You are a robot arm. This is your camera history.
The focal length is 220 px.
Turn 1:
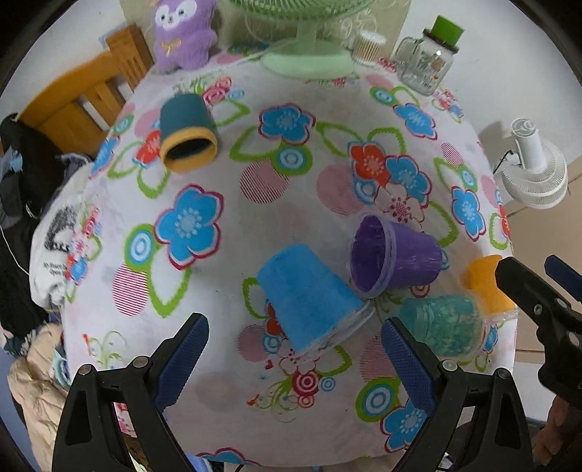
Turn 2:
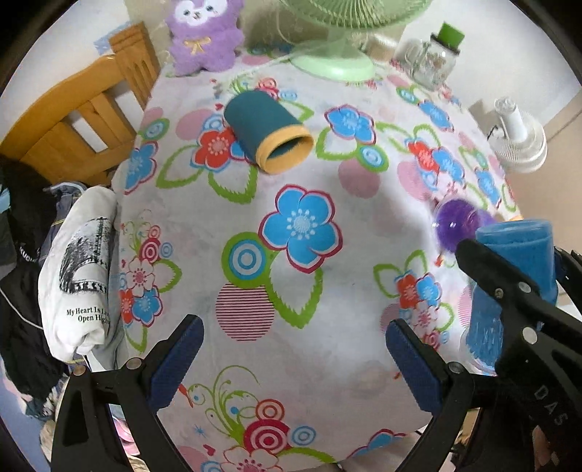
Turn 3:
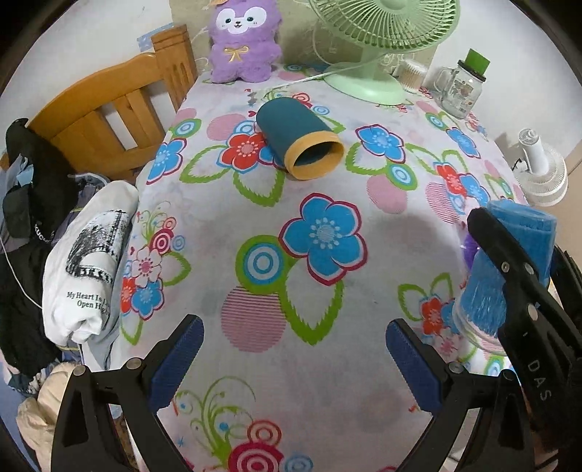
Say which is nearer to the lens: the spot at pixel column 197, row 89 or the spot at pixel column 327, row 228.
The spot at pixel column 327, row 228
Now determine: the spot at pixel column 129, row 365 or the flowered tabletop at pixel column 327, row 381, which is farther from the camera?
The flowered tabletop at pixel column 327, row 381
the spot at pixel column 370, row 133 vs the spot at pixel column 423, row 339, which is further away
The spot at pixel column 370, row 133
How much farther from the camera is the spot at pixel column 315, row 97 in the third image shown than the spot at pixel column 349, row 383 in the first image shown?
11.6 centimetres
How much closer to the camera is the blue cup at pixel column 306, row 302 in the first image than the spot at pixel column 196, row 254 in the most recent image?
4.8 centimetres
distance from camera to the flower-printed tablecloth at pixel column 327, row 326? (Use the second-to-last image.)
21.1 centimetres
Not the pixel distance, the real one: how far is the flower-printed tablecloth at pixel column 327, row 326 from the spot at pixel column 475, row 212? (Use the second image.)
20.5 centimetres
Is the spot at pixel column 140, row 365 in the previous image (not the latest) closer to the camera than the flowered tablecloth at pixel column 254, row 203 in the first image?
Yes
